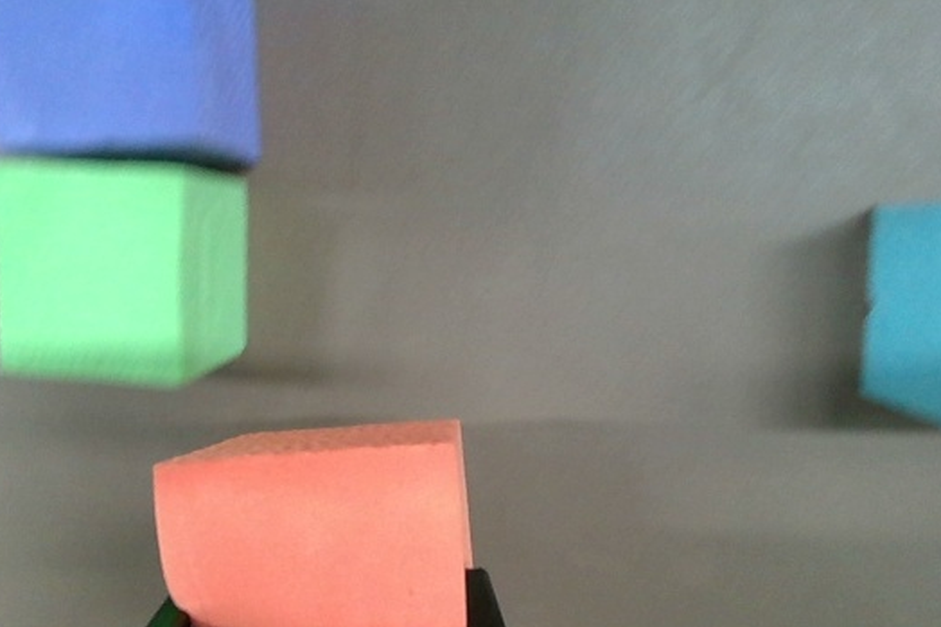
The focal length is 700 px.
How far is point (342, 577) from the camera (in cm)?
12.8
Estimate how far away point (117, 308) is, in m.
0.189
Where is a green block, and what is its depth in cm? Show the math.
Pixel: (119, 256)
Opposite edges: (114, 381), (118, 162)
Apparent size = √((118 − 114)² + (381 − 162)²) = 219 px
Physical size ≈ 5.9 cm
Depth = focal length × physical size / apparent size = 700 × 5.9 / 219 = 18.9 cm
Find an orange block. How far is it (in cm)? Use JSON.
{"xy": [315, 547], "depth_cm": 12.8}
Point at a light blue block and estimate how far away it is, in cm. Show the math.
Pixel: (905, 376)
Opposite edges: (906, 205), (906, 412)
Apparent size = 412 − 205 = 207 px
Physical size ≈ 6.0 cm
Depth = focal length × physical size / apparent size = 700 × 6.0 / 207 = 20.3 cm
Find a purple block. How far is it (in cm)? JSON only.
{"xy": [119, 9], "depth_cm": 17.8}
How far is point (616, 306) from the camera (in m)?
0.233
